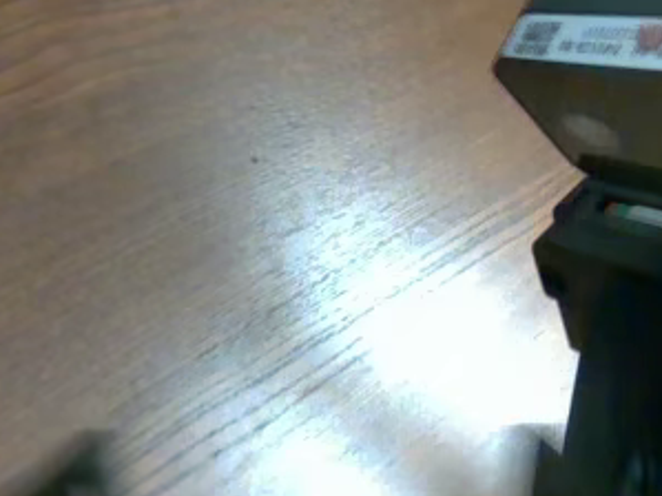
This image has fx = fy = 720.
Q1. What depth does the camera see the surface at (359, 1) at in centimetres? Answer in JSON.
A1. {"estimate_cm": 32.1}

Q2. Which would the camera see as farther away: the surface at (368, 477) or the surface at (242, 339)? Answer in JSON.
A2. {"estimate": "surface at (368, 477)"}

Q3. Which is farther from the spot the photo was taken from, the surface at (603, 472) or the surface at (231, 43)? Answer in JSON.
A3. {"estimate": "surface at (231, 43)"}

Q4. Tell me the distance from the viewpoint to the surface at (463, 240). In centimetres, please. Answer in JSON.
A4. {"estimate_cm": 39.5}

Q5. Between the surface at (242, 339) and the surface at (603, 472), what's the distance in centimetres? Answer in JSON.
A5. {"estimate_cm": 19.8}

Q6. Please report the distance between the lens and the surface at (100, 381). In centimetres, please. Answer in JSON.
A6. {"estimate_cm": 27.2}

